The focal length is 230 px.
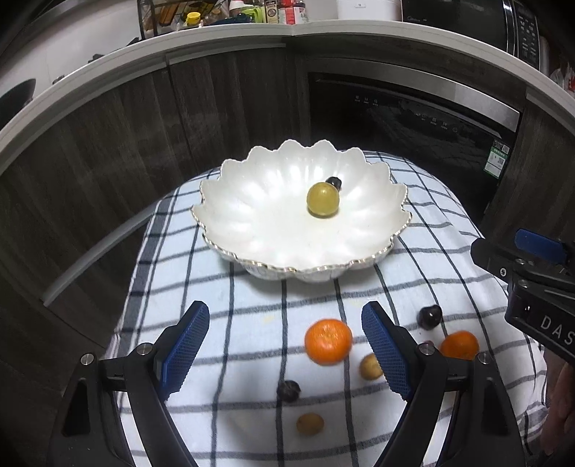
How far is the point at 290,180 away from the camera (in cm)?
38.6

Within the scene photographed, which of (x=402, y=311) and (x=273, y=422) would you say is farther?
(x=402, y=311)

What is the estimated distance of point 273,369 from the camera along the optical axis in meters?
0.187

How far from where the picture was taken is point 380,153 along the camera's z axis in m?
0.476

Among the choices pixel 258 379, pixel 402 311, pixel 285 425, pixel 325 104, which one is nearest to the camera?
pixel 285 425

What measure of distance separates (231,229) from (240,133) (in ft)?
1.279

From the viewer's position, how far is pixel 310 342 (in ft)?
0.589

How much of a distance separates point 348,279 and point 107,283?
1.974ft

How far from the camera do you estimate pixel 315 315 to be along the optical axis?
22.8cm

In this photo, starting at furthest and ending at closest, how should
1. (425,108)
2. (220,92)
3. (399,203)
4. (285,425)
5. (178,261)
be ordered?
(220,92) > (425,108) > (178,261) > (399,203) > (285,425)

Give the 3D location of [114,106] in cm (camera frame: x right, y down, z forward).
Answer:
(-35.0, -26.8, 30.1)

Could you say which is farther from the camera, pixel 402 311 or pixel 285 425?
pixel 402 311

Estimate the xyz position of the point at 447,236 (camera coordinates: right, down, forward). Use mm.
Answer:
(247, 2, 282)

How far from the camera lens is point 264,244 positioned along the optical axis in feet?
0.973

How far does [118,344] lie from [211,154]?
0.496 m

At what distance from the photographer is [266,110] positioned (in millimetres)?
592

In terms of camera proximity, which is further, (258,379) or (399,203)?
(399,203)

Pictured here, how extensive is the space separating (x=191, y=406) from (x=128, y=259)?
48.0cm

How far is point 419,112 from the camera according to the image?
411 millimetres

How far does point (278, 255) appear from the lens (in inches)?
11.10

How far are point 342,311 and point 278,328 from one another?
7.1 cm

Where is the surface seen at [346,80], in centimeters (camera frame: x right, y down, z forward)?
(16.1, -42.3, 49.7)

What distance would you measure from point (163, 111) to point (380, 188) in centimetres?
47.0
